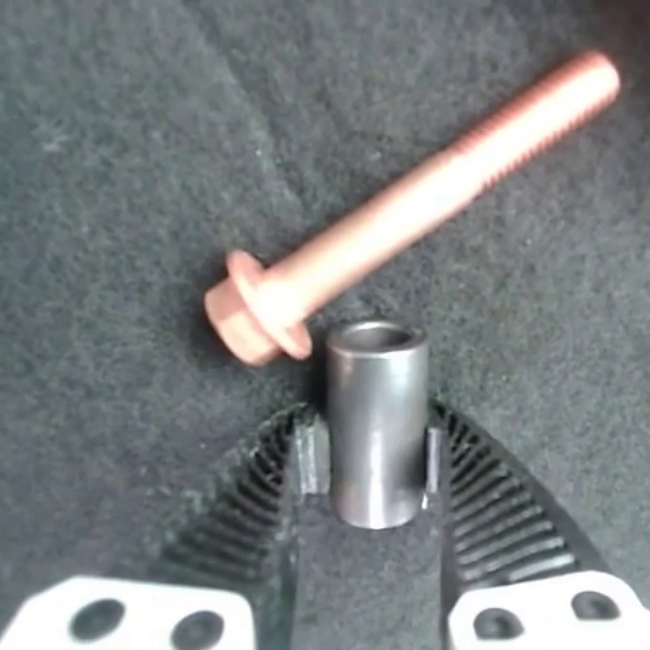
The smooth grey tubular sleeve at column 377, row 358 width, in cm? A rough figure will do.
2 cm
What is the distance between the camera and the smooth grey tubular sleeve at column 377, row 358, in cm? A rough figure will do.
11 cm
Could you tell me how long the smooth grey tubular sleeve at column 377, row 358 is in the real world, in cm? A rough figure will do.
4 cm
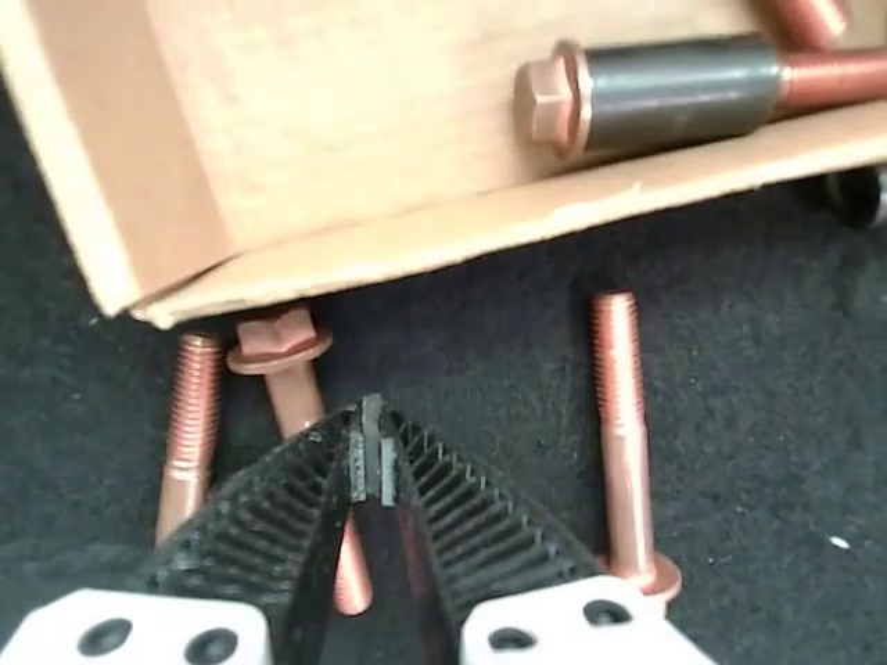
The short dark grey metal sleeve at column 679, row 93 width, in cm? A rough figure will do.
2 cm
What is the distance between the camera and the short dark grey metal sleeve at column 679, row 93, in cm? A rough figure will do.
12 cm
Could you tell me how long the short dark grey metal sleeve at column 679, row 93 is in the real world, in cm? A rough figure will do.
4 cm
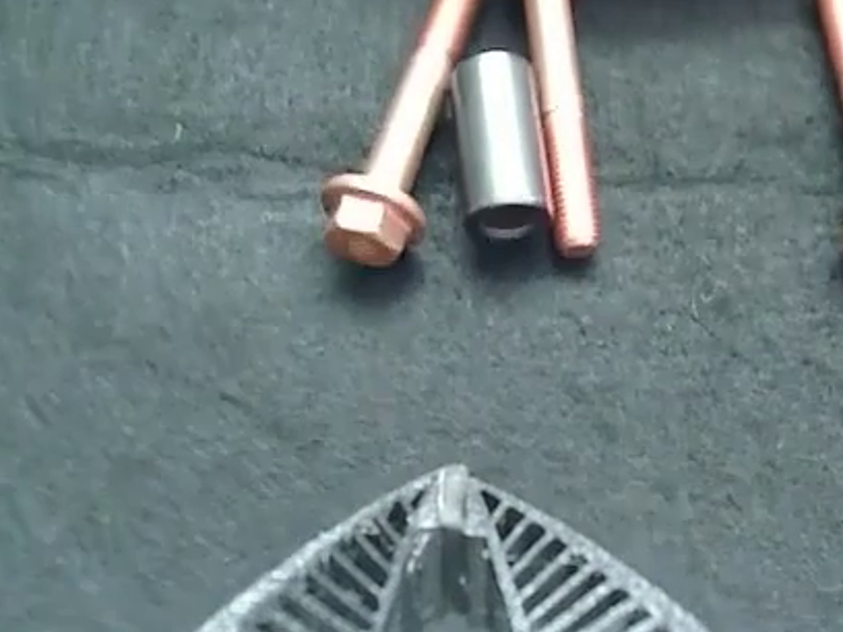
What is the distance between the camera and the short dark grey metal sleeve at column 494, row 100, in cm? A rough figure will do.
21 cm
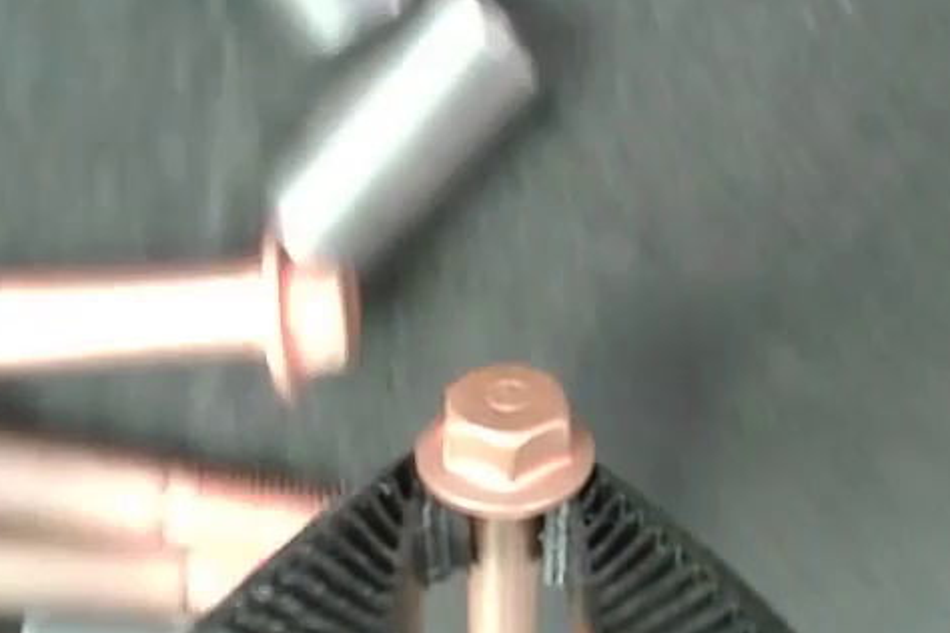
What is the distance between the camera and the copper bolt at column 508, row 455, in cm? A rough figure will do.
11 cm
